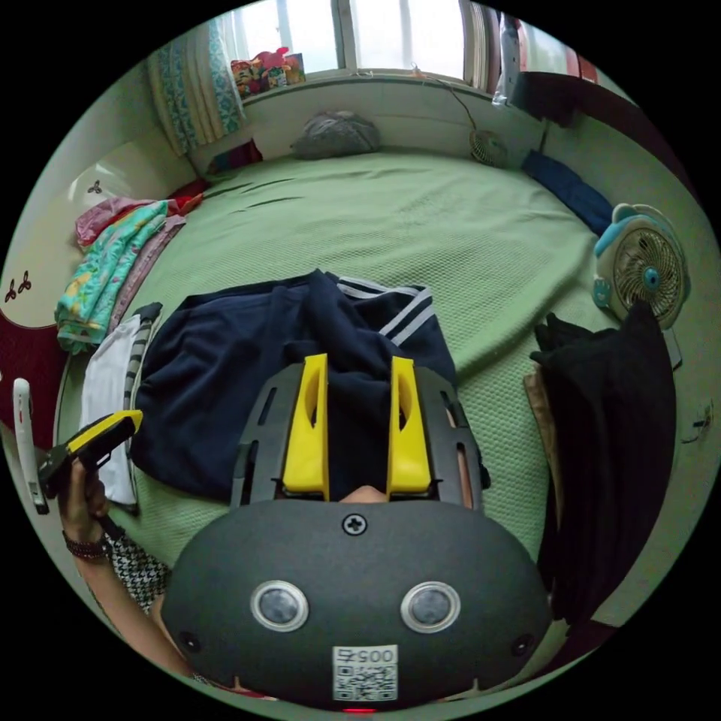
Find the distance between the spot at (523, 426) and the camera. Report lengths in inches. Number only. -> 7.8
Which has the lower depth value, the spot at (472, 218) or the spot at (546, 360)? -> spot at (546, 360)
please estimate depth for the spot at (527, 295)
Report lengths in inches. Number only. -> 10.2
Range to the spot at (486, 267)? Report lengths in inches. Number only. -> 11.8
If I'm looking through this camera, how far away is the spot at (450, 265)? Report lengths in inches. Number only. -> 11.9
